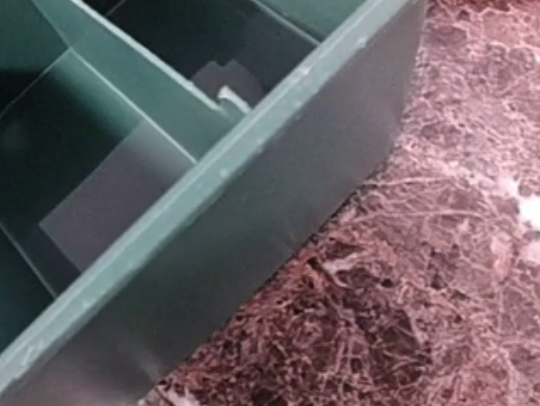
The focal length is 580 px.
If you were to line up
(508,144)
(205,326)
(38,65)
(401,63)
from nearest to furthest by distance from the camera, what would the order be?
1. (401,63)
2. (205,326)
3. (508,144)
4. (38,65)

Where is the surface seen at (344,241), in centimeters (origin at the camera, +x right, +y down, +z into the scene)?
(2.0, 1.0, 15.8)

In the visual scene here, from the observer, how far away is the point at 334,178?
0.426ft

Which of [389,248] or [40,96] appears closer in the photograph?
[389,248]

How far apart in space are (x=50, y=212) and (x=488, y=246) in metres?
0.129

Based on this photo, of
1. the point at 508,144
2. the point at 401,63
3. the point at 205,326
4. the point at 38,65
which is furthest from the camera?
the point at 38,65

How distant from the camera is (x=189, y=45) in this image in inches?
7.17

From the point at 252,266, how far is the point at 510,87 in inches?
3.88

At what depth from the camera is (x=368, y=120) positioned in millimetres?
119

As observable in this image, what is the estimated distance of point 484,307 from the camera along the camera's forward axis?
0.145 m

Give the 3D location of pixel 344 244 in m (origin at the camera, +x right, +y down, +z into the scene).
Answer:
(0.020, 0.011, 0.157)

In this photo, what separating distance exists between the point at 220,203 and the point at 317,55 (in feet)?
0.089

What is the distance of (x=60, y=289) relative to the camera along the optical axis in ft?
0.530

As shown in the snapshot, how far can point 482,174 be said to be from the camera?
6.23 inches

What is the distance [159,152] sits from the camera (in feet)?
0.567

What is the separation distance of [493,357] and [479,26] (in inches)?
3.98

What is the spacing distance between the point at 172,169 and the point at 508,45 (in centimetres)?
11.2

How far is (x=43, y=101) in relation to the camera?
7.29 inches

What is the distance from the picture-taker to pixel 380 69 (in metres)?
0.102

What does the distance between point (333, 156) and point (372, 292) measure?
1.97 inches

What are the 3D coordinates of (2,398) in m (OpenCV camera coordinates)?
(-0.035, 0.026, 0.069)

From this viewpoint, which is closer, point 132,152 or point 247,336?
point 247,336

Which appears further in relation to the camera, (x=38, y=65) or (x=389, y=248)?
(x=38, y=65)
